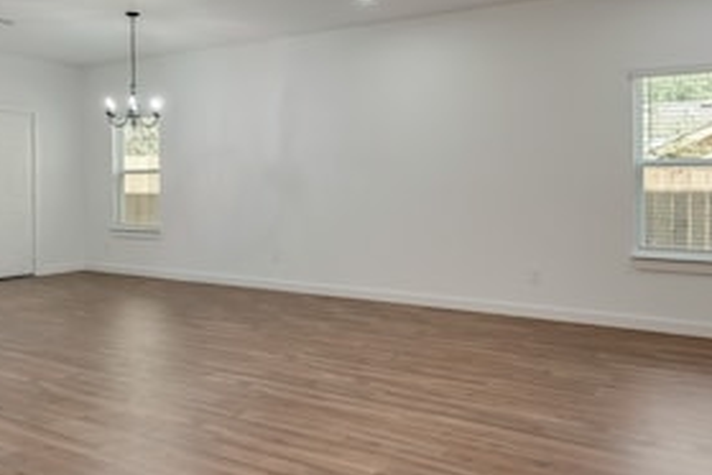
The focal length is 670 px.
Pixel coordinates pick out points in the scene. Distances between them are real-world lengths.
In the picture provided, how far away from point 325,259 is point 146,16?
121 inches

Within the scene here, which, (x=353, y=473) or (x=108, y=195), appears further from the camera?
(x=108, y=195)

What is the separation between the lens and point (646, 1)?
531 centimetres

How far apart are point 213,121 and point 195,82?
0.57 metres

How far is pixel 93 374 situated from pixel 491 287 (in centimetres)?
353

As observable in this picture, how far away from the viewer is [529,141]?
5.91 meters

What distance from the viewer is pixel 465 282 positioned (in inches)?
251

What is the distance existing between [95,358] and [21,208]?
4.75 meters

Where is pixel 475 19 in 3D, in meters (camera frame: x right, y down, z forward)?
(1.13, -2.06, 6.12)

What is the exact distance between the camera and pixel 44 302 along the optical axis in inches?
271

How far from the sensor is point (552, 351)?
4.88m

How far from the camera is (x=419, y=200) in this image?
6578 mm

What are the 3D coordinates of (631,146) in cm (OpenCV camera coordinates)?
(227, -77, 548)

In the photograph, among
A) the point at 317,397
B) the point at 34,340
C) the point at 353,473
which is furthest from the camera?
the point at 34,340

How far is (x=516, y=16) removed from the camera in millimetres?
5906

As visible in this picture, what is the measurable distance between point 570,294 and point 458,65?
7.69 ft

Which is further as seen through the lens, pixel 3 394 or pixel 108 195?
pixel 108 195

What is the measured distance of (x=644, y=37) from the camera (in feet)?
17.6

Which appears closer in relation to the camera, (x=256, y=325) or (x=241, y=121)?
(x=256, y=325)

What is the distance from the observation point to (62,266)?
9.04 m

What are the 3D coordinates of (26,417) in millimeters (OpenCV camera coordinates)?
(-1701, 915, 3516)

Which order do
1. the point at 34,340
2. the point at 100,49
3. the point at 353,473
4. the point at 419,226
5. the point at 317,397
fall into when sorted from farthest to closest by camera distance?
the point at 100,49, the point at 419,226, the point at 34,340, the point at 317,397, the point at 353,473

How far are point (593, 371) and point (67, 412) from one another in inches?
124
